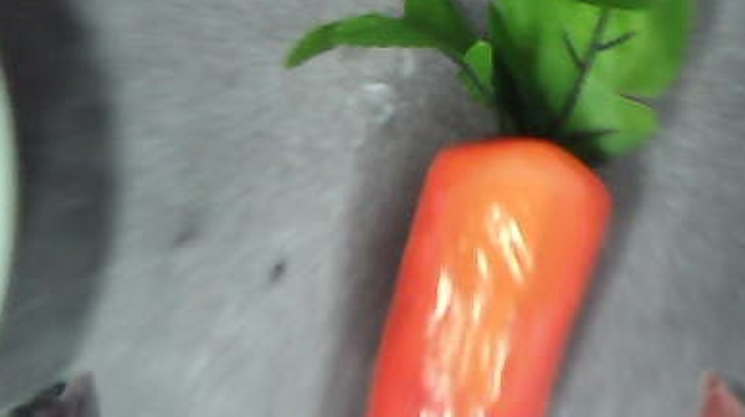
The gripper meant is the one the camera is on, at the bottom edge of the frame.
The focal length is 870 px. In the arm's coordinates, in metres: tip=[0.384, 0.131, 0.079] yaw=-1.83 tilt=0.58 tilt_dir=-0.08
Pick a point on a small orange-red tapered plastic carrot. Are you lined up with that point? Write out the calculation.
Small orange-red tapered plastic carrot: pixel (466, 329)
Where the gripper would land: (419, 398)
Offset right in the image ≈ 0.009 m
Offset up in the image ≈ 0.013 m
Image right, in the arm's axes = (cos(yaw), sin(yaw)) = (cos(-1.83), sin(-1.83)) = (-0.256, -0.967)
Image up, in the arm's axes = (-sin(yaw), cos(yaw)) = (0.967, -0.256)
Move = offset right × image right + offset up × image up = 0.009 × (-0.256, -0.967) + 0.013 × (0.967, -0.256) = (0.010, -0.012) m
New position = tip + move = (0.384, 0.131) + (0.010, -0.012) = (0.394, 0.119) m
Distance to move = √(0.010² + (-0.012)²) = 0.016 m
Lined up (within 0.02 m)? 0.016 < 0.02, so yes
